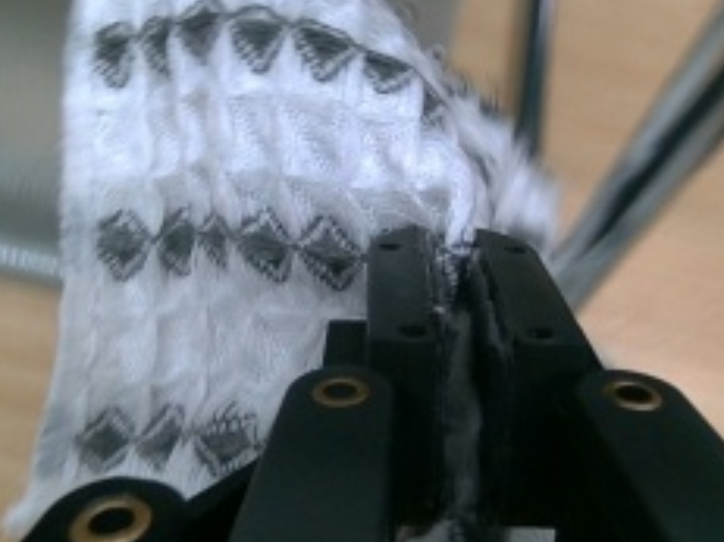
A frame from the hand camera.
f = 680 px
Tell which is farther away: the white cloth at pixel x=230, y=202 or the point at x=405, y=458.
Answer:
white cloth at pixel x=230, y=202
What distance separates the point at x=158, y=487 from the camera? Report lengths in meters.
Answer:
0.063
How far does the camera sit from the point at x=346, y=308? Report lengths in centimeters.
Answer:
12.2
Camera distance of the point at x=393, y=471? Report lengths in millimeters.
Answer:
64
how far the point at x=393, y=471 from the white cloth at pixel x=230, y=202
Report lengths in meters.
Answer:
0.082
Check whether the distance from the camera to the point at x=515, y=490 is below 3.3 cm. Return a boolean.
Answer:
false
